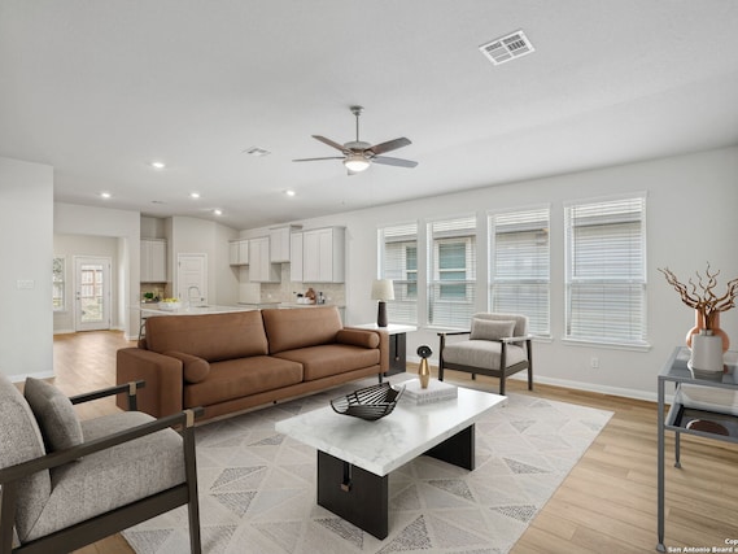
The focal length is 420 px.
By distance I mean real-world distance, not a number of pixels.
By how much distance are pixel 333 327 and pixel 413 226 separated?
95.4 inches

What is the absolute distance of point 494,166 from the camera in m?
4.85

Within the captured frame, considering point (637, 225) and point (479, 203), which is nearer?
point (637, 225)

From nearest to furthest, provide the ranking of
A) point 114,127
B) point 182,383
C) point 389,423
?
point 389,423 → point 182,383 → point 114,127

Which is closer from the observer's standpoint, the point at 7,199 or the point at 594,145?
the point at 594,145

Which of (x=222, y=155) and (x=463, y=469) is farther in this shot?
(x=222, y=155)

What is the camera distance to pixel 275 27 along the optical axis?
237 cm

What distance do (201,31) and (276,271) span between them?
22.3ft

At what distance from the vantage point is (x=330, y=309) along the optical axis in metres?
5.05

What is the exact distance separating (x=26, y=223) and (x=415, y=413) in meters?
5.42

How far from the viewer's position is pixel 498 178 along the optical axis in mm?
5253

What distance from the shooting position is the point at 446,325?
246 inches

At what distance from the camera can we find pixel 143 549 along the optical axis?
1928 mm

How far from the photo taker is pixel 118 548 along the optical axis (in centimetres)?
196

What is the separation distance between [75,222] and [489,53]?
806cm

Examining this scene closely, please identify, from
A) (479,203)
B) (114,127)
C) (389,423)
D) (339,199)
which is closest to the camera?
(389,423)

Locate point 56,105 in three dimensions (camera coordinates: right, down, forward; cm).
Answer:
(-259, -142, 342)

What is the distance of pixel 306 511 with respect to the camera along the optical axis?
2.27 m

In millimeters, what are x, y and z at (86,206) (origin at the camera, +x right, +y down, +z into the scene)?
(-5358, -1327, 7824)

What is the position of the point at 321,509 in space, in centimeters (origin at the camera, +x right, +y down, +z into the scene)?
(-27, 128, 229)

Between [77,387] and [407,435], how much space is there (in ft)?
14.7

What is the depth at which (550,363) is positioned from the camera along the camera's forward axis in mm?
5095

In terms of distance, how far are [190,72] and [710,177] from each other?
4716 millimetres
